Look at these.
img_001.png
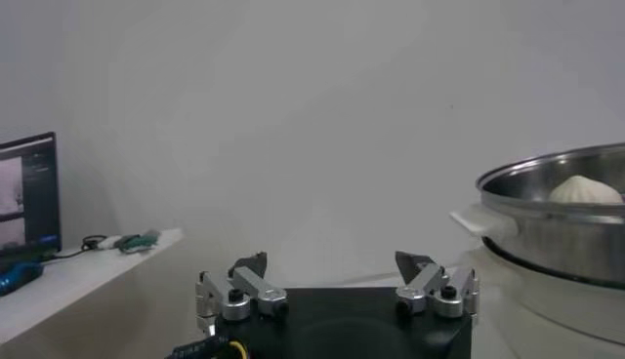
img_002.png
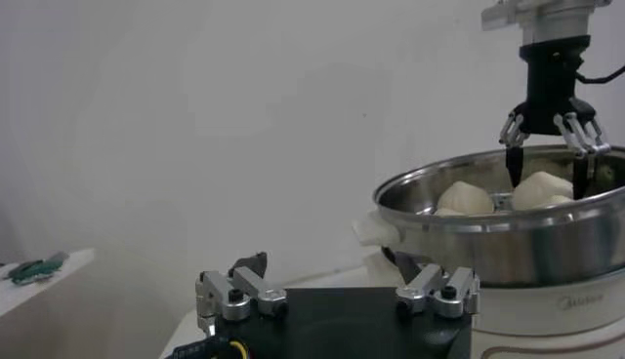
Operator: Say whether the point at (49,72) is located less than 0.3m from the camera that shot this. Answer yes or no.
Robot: no
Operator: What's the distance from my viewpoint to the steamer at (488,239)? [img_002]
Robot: 0.284m
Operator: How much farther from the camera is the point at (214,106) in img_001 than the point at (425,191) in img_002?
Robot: 0.178m
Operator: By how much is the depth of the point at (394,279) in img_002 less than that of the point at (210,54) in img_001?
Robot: 0.305m
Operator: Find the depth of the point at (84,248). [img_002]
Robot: 0.709m
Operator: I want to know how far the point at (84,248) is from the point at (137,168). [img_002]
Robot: 0.223m
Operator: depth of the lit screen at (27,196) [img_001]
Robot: 0.674m
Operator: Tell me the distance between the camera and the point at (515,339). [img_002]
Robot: 0.313m
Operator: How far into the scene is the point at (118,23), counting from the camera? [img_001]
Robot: 0.711m
